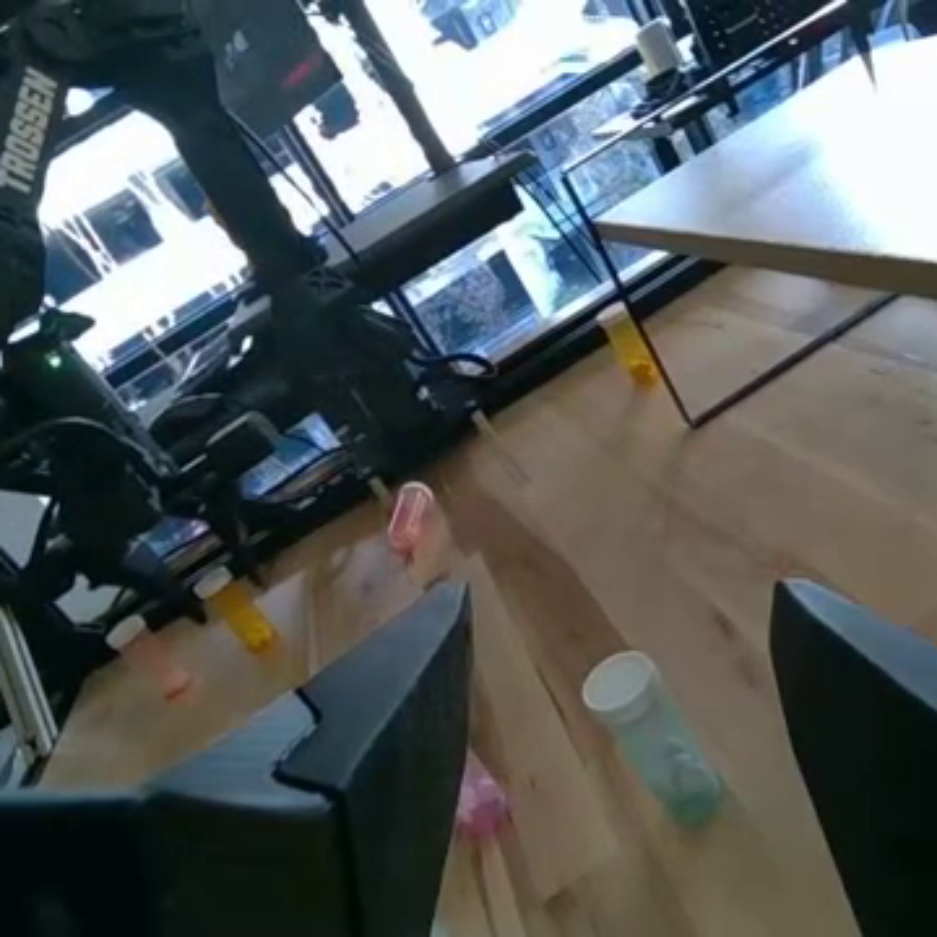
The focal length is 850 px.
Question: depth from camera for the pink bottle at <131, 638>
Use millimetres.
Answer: It's roughly 592 millimetres from the lens.

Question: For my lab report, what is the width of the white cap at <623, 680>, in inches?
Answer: It's about 1.0 inches across.

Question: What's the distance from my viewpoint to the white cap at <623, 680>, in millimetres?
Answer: 285 millimetres, roughly.

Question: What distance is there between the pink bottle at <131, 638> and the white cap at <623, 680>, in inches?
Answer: My estimate is 17.6 inches.

